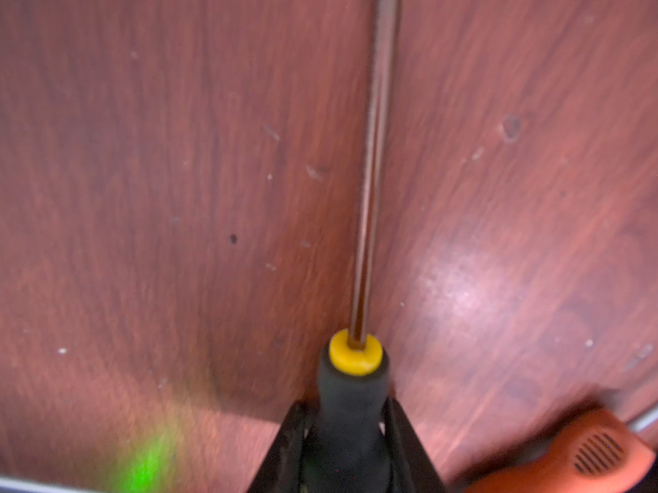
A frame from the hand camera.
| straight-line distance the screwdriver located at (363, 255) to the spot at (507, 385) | 6.5 centimetres |
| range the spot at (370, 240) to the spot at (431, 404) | 6.1 centimetres |
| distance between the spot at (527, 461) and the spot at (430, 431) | 4.2 centimetres |
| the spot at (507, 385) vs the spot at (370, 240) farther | the spot at (507, 385) |
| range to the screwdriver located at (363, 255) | 6.4 centimetres |
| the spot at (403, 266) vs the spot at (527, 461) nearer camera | the spot at (403, 266) |
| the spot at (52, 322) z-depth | 8.2 centimetres |
